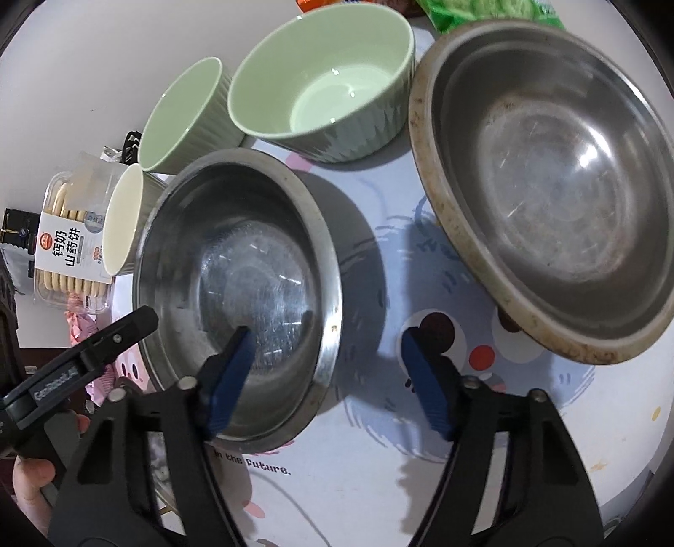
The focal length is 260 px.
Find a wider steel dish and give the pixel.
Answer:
(548, 185)

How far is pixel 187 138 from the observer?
146mm

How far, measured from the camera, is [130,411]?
0.055 meters

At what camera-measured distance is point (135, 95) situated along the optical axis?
21.84 inches

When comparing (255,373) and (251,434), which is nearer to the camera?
(251,434)

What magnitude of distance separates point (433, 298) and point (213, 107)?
0.189 m

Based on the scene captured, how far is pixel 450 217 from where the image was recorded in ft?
0.267

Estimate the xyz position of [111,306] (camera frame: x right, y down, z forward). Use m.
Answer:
(-0.342, 0.066, 0.305)

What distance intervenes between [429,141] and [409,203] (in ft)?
0.182

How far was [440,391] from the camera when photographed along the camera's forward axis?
2.68 inches

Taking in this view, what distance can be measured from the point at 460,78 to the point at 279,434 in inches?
7.69

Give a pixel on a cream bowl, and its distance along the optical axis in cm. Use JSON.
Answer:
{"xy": [122, 219], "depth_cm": 22.6}

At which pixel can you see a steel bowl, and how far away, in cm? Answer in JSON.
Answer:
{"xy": [240, 295], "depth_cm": 18.3}

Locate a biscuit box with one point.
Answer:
(72, 248)

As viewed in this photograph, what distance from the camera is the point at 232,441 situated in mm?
113

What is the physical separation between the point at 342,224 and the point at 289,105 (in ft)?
0.340

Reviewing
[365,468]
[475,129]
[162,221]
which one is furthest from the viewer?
[162,221]

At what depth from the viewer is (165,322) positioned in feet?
0.588

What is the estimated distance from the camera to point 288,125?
169 mm

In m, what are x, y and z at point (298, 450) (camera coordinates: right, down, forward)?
(-0.020, 0.134, 0.152)

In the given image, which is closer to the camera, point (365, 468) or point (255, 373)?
point (365, 468)
